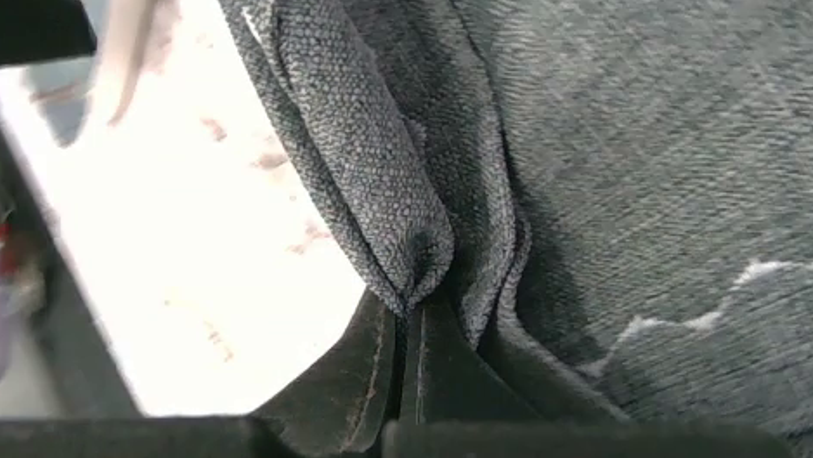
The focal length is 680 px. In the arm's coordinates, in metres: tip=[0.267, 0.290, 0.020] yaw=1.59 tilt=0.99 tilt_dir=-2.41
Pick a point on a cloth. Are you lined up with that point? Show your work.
Cloth: pixel (617, 65)
Going straight down, the gripper lands at: (429, 291)
Gap right in the picture ≈ 0.046 m
Gap up in the picture ≈ 0.048 m
Picture right, in the arm's axes = (cos(yaw), sin(yaw)) = (cos(1.59), sin(1.59)) = (-0.019, 1.000)
Picture up, in the arm's axes = (-sin(yaw), cos(yaw)) = (-1.000, -0.019)
Move = gap right × picture right + gap up × picture up = 0.046 × (-0.019, 1.000) + 0.048 × (-1.000, -0.019) = (-0.049, 0.045) m
New position = tip + move = (0.267, 0.290) + (-0.049, 0.045) = (0.218, 0.335) m
Distance to move = √((-0.049)² + 0.045²) = 0.067 m
Lined up (within 0.02 m)? 0.067 ≥ 0.02, so no
